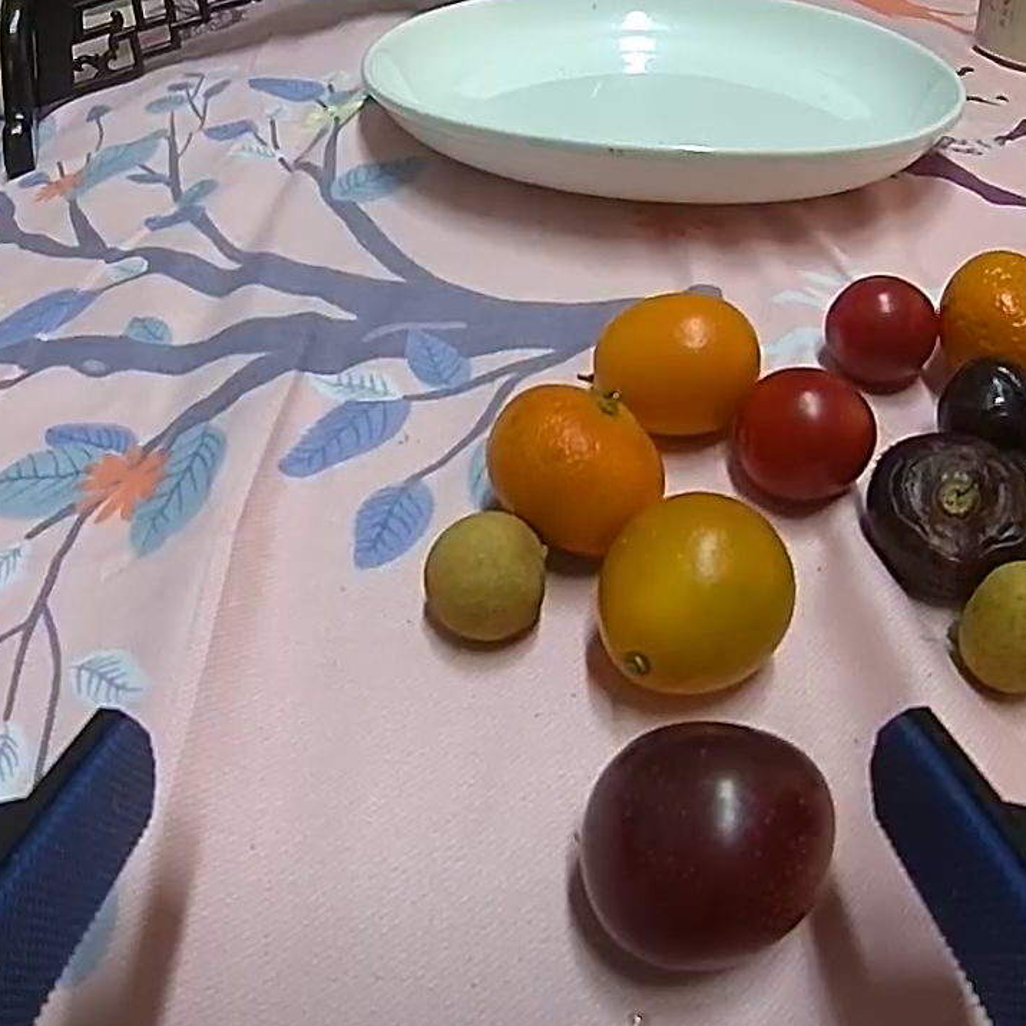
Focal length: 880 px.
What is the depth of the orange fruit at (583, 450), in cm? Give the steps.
Real size ~ 3.2 cm
Edge pixels: (517, 516), (625, 409)
Size in the image = sqrt((625 - 517)**2 + (516 - 409)**2) = 152 px
Depth = focal length * real size / size in the image = 880 * 3.2 / 152 = 18.5 cm
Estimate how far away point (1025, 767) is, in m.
0.14
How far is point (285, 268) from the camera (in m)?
0.28
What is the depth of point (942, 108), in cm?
30.5
